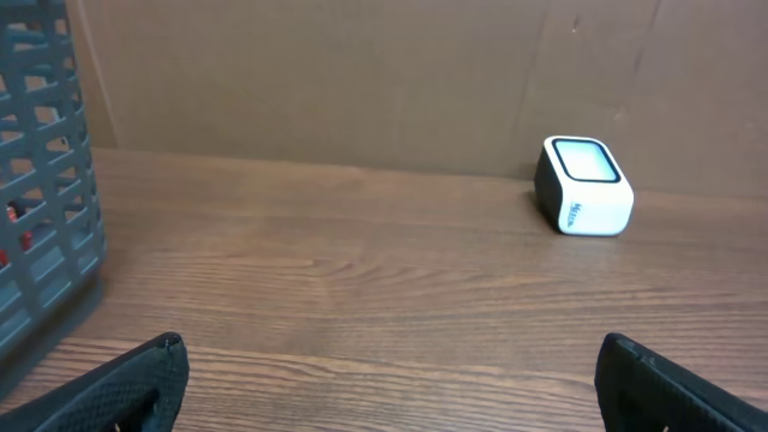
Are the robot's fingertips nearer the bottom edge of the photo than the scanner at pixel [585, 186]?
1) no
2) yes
2

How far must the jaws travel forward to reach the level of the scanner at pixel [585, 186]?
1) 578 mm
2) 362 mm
2

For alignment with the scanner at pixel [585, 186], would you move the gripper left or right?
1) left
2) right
2

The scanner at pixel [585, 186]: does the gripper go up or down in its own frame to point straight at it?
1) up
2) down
2

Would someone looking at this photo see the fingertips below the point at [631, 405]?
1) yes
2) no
2

